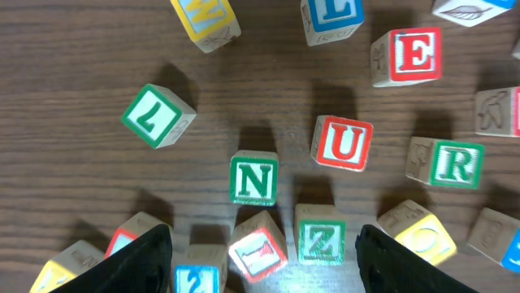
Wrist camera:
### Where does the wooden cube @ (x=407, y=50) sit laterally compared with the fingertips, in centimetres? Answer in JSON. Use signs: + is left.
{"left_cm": -8.6}

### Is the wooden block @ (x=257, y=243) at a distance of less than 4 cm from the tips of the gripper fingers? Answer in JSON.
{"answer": false}

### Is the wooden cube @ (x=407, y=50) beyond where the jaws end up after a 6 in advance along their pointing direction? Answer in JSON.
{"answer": false}

